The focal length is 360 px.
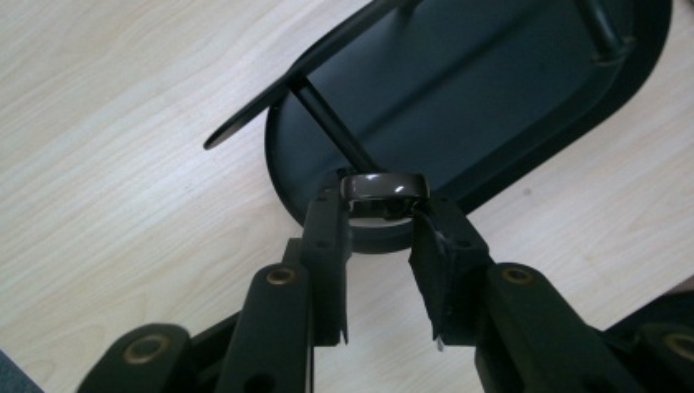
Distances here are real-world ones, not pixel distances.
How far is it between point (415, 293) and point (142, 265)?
0.697 feet

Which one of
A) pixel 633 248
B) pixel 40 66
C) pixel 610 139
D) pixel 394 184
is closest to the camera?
pixel 394 184

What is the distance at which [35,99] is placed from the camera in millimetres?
239

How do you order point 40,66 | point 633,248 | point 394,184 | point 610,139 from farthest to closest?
point 633,248, point 610,139, point 40,66, point 394,184

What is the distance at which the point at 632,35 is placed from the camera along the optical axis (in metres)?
0.26

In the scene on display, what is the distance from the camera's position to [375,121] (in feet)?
0.85

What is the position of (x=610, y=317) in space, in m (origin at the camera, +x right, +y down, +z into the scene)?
(0.232, 0.107, 0.314)

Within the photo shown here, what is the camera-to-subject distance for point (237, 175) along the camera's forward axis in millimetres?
261

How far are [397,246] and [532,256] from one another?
12.0 cm

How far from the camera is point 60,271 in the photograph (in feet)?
0.86

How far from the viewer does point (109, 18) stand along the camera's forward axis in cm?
23.4

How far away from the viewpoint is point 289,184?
26.4 centimetres

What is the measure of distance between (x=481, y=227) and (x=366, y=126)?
0.12m

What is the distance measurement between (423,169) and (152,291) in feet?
0.74

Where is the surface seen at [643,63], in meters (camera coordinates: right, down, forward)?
(0.209, -0.094, 0.252)

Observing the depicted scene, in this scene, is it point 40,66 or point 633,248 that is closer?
point 40,66

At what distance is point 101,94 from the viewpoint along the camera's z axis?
0.24 metres

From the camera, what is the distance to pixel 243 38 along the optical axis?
243mm

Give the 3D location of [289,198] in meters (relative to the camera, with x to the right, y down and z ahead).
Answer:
(-0.042, 0.002, 0.266)

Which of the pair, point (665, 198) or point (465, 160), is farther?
point (665, 198)

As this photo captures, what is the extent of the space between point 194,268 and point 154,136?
101 millimetres

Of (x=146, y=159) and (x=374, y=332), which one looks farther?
(x=374, y=332)

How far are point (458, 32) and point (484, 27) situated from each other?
1.9cm
